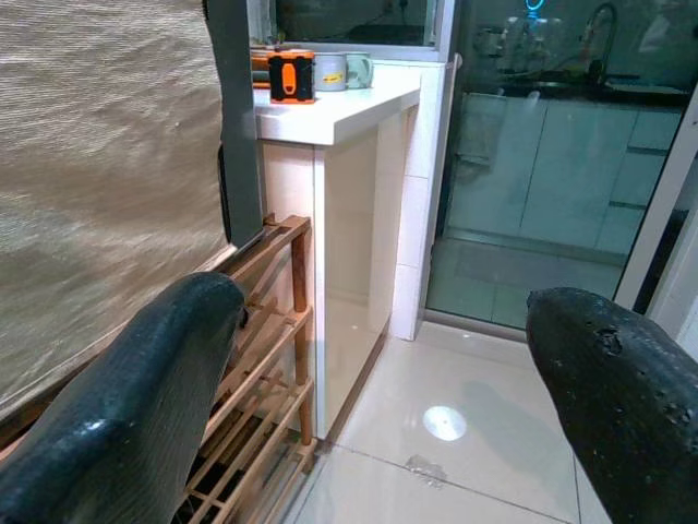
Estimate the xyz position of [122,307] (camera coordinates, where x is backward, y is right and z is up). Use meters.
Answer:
(-0.405, -0.206, -0.045)

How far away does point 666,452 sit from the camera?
2.39 inches

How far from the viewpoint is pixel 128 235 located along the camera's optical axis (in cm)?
39.6

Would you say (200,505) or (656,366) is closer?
(656,366)

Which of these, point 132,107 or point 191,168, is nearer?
point 132,107

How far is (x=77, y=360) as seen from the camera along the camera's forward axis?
371mm

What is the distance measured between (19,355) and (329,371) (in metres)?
0.641

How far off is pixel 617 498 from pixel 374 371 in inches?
47.83

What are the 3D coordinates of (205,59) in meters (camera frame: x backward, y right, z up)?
(-0.440, -0.141, 0.199)

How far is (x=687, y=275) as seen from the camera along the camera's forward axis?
1045 mm

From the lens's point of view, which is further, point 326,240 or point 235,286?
point 326,240

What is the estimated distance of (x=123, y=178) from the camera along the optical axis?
378 millimetres

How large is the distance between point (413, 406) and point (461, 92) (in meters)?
0.833

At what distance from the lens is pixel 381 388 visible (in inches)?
47.16

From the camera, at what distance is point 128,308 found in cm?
41.0

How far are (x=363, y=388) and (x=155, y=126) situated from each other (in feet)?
3.136

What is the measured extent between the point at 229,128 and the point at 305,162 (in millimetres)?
199

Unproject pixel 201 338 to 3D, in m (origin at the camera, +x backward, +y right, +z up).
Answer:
(-0.078, -0.026, -0.014)

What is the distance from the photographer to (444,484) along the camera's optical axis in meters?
0.961

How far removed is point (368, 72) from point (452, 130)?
322mm

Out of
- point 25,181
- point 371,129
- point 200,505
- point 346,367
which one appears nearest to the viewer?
point 25,181

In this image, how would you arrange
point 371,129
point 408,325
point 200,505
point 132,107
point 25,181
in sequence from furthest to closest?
point 408,325
point 371,129
point 200,505
point 132,107
point 25,181

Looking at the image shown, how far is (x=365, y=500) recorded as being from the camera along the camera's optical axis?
925 mm
